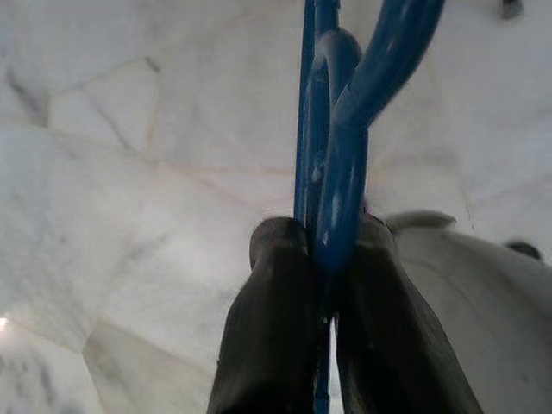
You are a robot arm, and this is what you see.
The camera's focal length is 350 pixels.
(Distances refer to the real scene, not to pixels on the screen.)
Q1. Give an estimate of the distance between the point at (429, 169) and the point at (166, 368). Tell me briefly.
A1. Estimated: 23.7 inches.

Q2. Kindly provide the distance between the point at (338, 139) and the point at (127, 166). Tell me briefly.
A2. It comes to 25.1 inches.

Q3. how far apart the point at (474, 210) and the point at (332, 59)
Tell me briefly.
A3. Somewhere around 23.4 inches.

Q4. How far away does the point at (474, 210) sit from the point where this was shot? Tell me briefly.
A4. Roughly 22.8 inches.

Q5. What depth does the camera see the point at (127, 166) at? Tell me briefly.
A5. 24.7 inches or so.

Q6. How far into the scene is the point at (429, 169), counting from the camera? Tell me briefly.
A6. The depth is 22.5 inches.

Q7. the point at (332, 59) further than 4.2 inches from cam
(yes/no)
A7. no

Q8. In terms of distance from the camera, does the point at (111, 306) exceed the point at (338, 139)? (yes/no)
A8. yes

